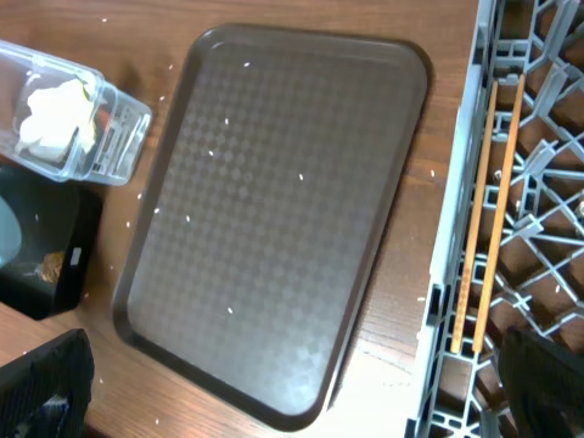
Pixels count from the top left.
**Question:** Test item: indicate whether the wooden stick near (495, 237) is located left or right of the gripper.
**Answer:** right

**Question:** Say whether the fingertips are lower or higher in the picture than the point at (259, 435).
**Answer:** higher

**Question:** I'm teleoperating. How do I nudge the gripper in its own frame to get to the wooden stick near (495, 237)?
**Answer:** right by 16.3 cm; down by 8.1 cm; forward by 22.2 cm

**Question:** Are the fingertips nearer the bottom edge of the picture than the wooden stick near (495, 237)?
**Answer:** yes

